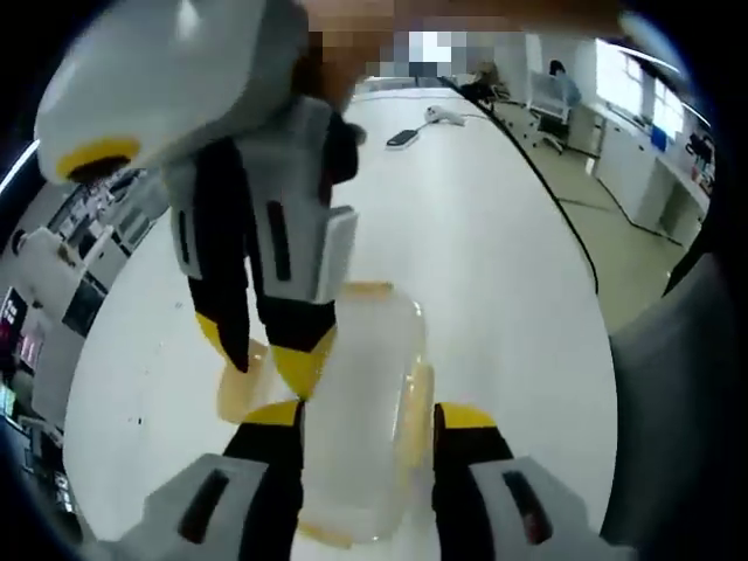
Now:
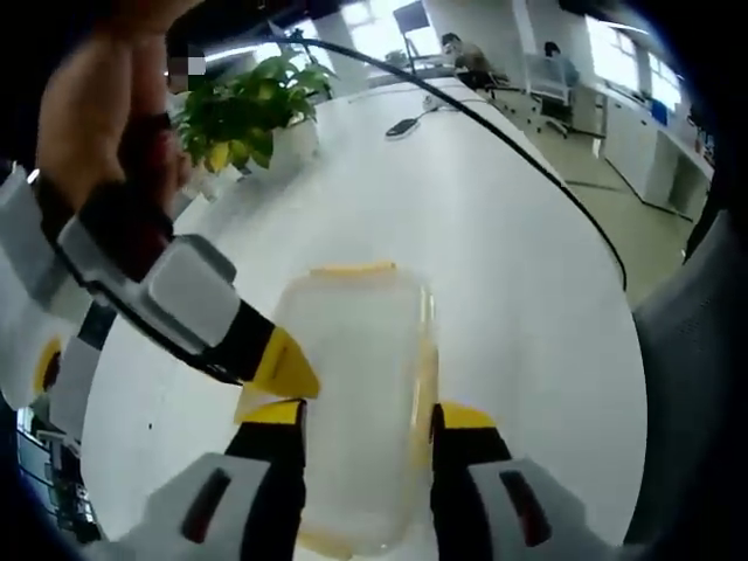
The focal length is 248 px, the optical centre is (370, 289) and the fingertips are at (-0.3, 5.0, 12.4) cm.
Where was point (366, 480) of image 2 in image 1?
[362, 474]
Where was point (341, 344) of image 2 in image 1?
[339, 352]
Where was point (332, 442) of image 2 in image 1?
[328, 439]
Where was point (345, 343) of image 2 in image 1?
[342, 351]
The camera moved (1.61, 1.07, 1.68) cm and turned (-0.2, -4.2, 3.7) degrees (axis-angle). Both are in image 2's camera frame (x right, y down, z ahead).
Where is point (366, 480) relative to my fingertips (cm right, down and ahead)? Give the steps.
In image 1: (362, 474)
Lens distortion: large, but it has little effect on this depth
Corrected for the turn = (362, 474) rotated by (0.2, 4.2, -3.7) degrees = (392, 473)
Parallax in x = 392 − 366 = 26 px
Pixels from centre = 392 − 370 = 22 px
Depth = (focal length × move right − pixels from centre × move ahead) / parallax = (248 × 1.61 − 22 × 1.68) / 26 = (399.28 − 36.96) / 26 = 362.32 / 26 = 13.9 cm
Right of the camera ≈ -0.3 cm
Down from the camera ≈ 13.7 cm
Offset = (right, down, depth) − fingertips = (-0.3, 13.7, 13.9) − (-0.3, 5.0, 12.4) = (0.0, 8.7, 1.5) cm
Between the fingers? no
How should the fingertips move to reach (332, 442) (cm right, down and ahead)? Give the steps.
In image 1: (328, 439)
Lens distortion: large, but it has little effect on this depth
Corrected for the turn = (328, 439) rotated by (0.2, 4.2, -3.7) degrees = (356, 438)
Parallax in x = 356 − 332 = 24 px
Pixels from centre = 356 − 370 = -14 px
Depth = (focal length × move right − pixels from centre × move ahead) / parallax = (248 × 1.61 − (-14) × 1.68) / 24 = (399.28 − (-23.52)) / 24 = 422.8 / 24 = 17.6 cm
Right of the camera ≈ -3.2 cm
Down from the camera ≈ 12.7 cm
Offset = (right, down, depth) − fingertips = (-3.2, 12.7, 17.6) − (-0.3, 5.0, 12.4) = (-2.9, 7.7, 5.2) cm
Between the fingers? no
